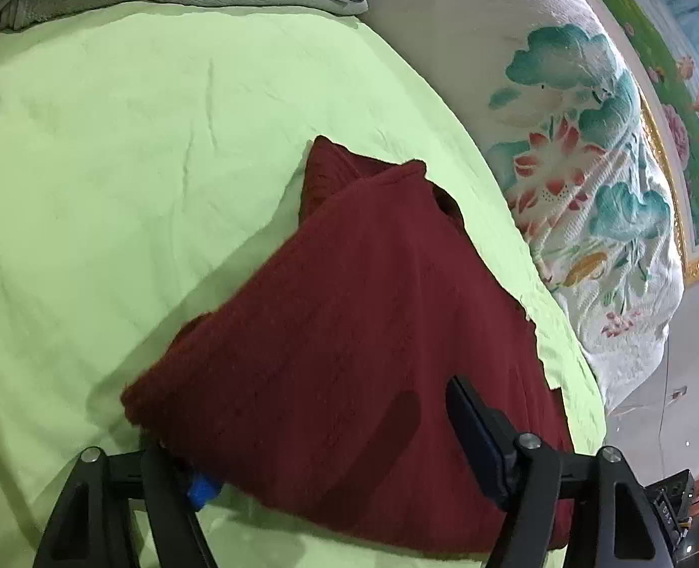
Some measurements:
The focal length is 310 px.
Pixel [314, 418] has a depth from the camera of 0.11 meters.
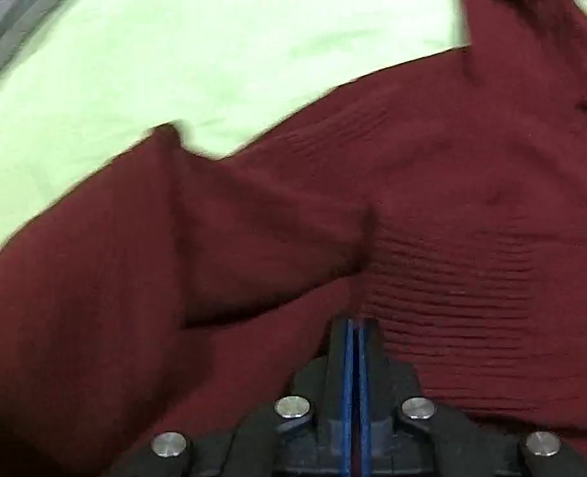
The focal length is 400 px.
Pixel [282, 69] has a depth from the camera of 0.24 meters.
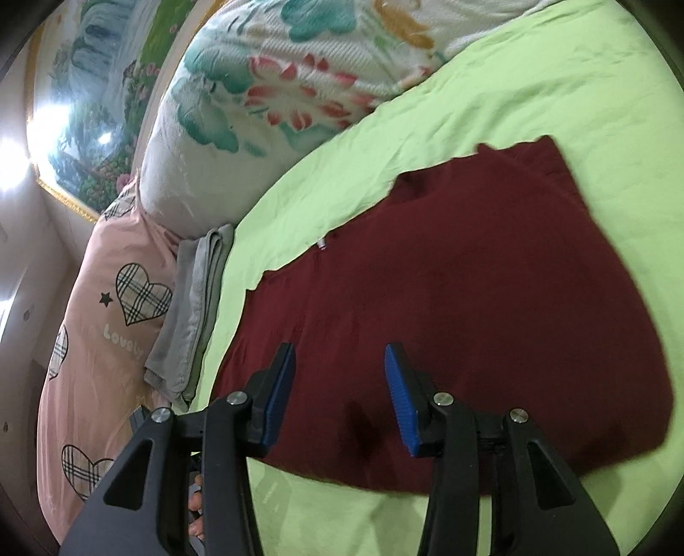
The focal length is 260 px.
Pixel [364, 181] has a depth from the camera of 0.31 meters.
